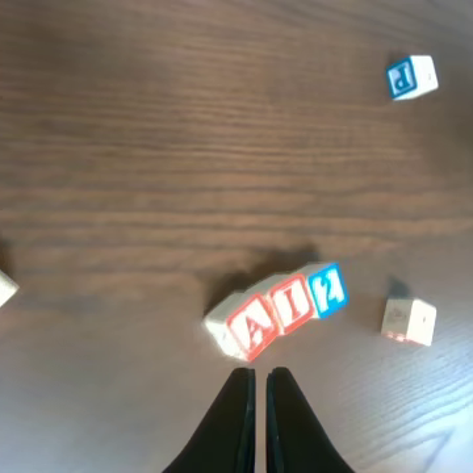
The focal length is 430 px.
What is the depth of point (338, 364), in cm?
33.1
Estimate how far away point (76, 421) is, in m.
0.228
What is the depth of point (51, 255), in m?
0.229
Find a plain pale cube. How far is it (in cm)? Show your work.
Position in the image: (407, 314)
Opposite edges: (384, 316), (434, 324)
Span in the image = √((434 − 384)² + (324 − 316)²) = 51 px
True span ≈ 3.9 cm
Depth = focal length × true span / span in the image = 430 × 3.9 / 51 = 32.9 cm
